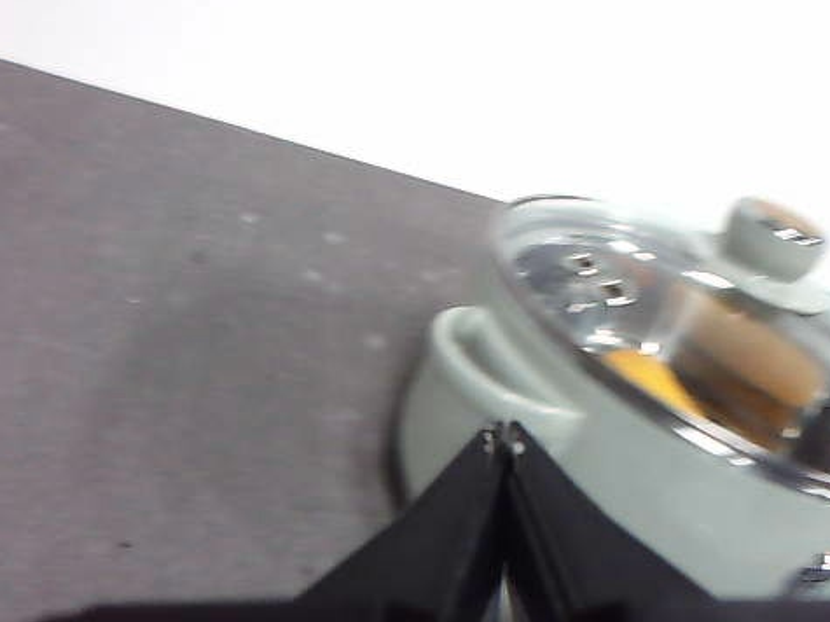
Using the gripper's own axes, the move from the fingertips to the steamer @ (629, 463) is 2 in to the right, 3 in down and 5 in forward.
